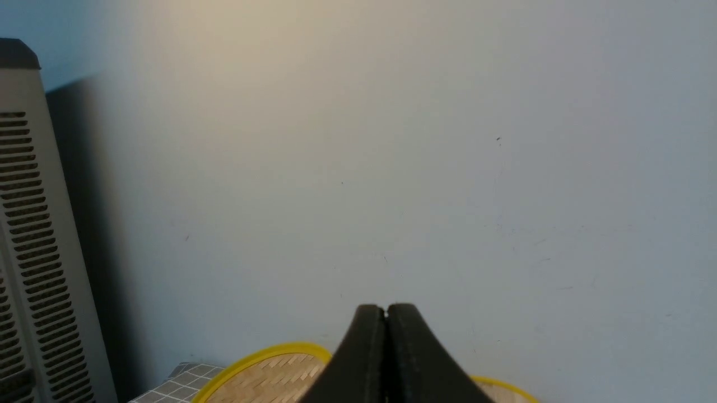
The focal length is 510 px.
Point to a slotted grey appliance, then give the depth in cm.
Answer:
(34, 235), 94.4 cm

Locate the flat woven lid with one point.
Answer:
(269, 374)

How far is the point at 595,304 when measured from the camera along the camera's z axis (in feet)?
2.092

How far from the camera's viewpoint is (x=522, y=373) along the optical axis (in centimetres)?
71.3

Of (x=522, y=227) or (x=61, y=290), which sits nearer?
(x=522, y=227)

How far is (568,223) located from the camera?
0.633m

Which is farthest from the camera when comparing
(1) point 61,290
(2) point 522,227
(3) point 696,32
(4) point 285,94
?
(1) point 61,290

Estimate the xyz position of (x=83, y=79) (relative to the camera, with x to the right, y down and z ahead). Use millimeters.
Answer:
(-614, -282, 1099)

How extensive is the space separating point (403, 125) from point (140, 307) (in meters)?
0.833

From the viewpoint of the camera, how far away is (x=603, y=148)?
1.943 ft

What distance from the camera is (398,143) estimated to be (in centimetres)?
73.4

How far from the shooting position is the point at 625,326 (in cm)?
62.3

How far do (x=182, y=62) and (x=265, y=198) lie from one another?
0.965 ft

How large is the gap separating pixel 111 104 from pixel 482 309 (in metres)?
0.858

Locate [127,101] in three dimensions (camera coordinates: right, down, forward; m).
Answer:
(-0.490, -0.222, 1.036)

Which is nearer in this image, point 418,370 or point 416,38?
point 418,370

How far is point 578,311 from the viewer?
650mm

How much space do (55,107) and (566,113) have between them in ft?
3.730

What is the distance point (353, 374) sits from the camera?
0.084m
